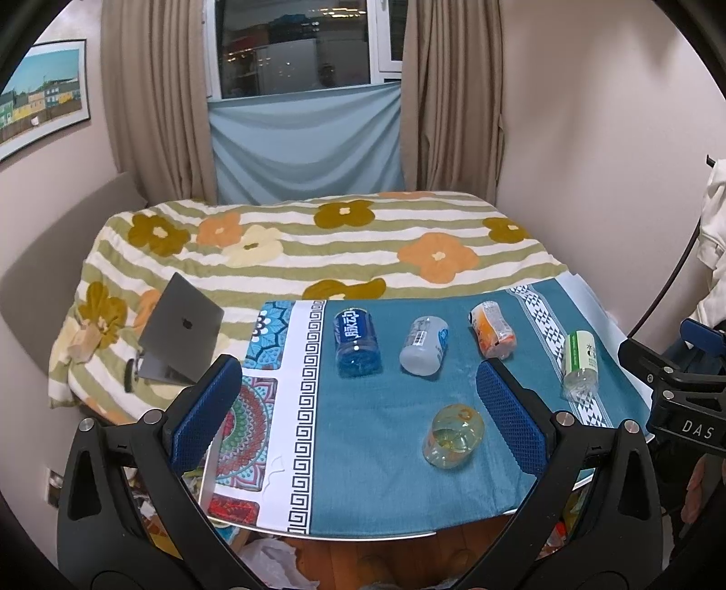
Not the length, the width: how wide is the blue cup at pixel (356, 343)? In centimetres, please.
5.7cm
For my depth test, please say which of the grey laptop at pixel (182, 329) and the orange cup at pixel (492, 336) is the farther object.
The grey laptop
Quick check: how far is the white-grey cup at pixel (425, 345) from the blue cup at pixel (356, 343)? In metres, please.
0.093m
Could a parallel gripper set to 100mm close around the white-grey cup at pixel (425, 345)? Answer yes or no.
Yes
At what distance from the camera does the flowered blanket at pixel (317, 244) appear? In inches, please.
39.8in
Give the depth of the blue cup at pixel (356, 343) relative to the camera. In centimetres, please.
37.2cm
